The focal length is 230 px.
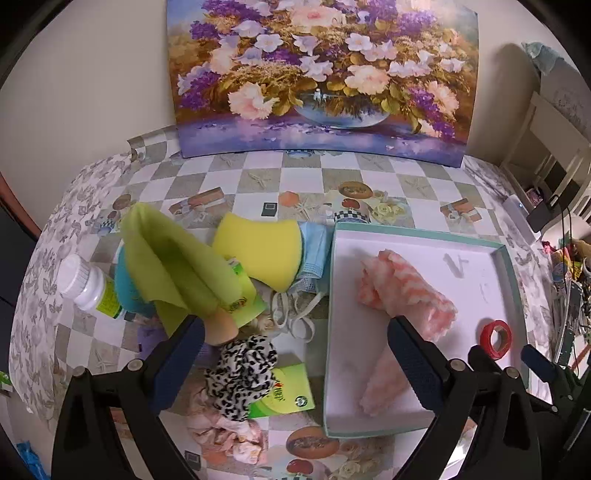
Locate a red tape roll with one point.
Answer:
(496, 338)

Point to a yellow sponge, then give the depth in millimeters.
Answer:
(258, 251), 228 millimeters

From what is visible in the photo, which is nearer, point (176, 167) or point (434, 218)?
point (434, 218)

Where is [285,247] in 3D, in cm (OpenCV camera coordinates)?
(-0.9, -0.7, 22.8)

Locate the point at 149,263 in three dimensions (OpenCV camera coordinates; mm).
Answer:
(-105, 7, 140)

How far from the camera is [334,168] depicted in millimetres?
357

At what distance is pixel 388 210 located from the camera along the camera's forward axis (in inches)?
12.18

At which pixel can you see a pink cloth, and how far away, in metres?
(221, 432), 0.158 metres

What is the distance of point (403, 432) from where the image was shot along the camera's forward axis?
141 mm

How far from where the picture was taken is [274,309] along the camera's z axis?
0.238m

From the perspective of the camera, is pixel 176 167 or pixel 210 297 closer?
pixel 210 297

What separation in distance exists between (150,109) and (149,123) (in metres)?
0.039

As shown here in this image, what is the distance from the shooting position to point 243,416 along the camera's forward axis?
0.147m

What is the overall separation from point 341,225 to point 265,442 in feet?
0.836

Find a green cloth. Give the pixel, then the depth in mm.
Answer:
(173,266), 168 mm

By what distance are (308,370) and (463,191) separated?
410 mm

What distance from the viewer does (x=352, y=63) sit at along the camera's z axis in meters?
0.266

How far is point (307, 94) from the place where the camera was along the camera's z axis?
1.022ft

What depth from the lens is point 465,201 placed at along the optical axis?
32.4 cm

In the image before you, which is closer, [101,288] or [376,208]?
[101,288]

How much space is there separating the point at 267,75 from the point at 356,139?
194 mm

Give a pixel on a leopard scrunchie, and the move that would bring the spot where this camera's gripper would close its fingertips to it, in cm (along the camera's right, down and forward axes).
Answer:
(240,373), offset (-4.5, 6.6, 3.9)

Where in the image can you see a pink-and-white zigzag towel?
(402, 299)
